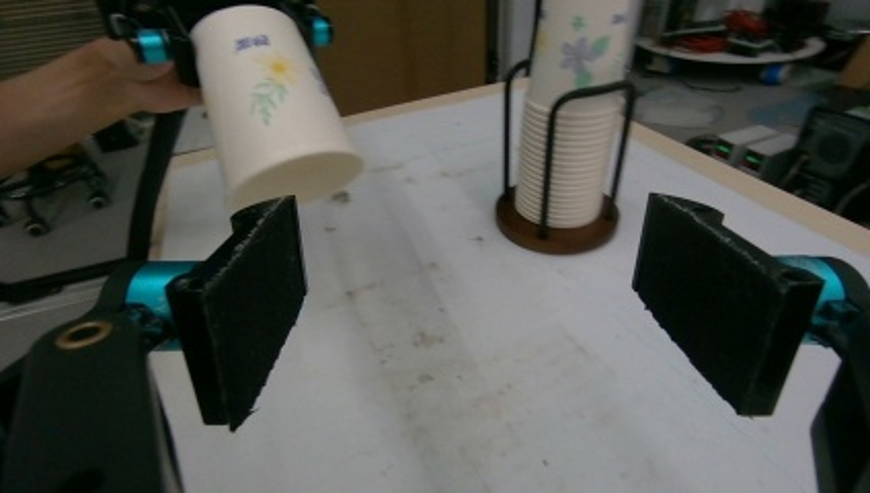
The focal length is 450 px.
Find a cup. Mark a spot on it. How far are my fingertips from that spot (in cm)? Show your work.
Where the fingertips would meet: at (469, 272), depth ≈ 11.2 cm
Cup: at (288, 155), depth ≈ 17.9 cm
Ahead = object depth - fingertip depth = 17.9 - 11.2 = 6.7 cm
Right of the fingertips ≈ -6.8 cm
Down from the fingertips ≈ -4.3 cm
Straight-line distance = √(ahead² + right² + down²) = √(6.7² + (-6.8)² + (-4.3)²) = 10.5 cm
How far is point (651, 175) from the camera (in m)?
0.444
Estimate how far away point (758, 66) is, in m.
2.460
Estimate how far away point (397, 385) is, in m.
0.272
